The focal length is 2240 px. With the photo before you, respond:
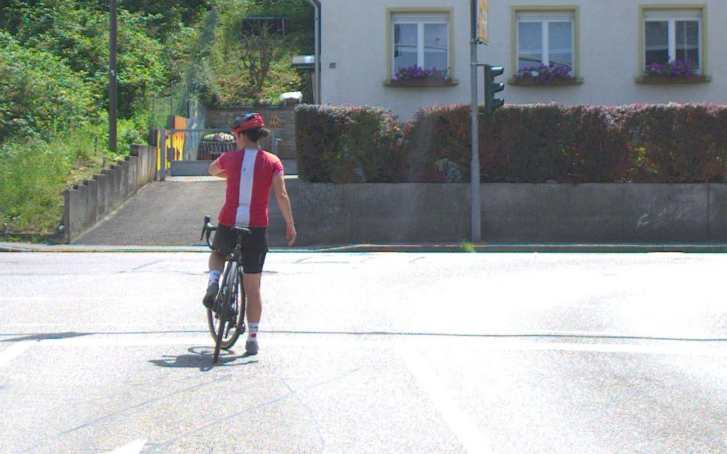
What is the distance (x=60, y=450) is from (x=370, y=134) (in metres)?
30.1

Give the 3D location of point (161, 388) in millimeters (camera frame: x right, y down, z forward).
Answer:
(-1193, 948, 13194)

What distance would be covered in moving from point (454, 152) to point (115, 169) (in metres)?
7.72

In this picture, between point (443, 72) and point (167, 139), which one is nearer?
point (443, 72)

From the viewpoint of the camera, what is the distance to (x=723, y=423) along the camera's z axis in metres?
12.1

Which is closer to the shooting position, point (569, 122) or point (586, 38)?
point (569, 122)

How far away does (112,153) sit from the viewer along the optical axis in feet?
153

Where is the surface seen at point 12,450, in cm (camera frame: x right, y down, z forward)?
(-168, 106, 1068)

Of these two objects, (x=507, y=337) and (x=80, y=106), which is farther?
(x=80, y=106)

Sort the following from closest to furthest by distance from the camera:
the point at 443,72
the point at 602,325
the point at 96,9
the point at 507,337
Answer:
the point at 507,337, the point at 602,325, the point at 443,72, the point at 96,9

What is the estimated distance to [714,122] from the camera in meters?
40.2

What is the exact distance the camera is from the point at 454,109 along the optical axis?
40451mm

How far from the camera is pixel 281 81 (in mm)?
63506

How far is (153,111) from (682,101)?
1726cm

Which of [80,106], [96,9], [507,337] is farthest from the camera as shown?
[96,9]

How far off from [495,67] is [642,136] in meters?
6.06

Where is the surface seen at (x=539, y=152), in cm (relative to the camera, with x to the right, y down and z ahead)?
(318, -135, 4048)

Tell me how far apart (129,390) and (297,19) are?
5552 centimetres

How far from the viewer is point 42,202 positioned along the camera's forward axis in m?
42.1

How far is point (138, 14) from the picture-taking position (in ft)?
200

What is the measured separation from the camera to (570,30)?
4619cm

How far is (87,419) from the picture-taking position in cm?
1186

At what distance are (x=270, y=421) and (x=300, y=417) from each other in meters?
0.23
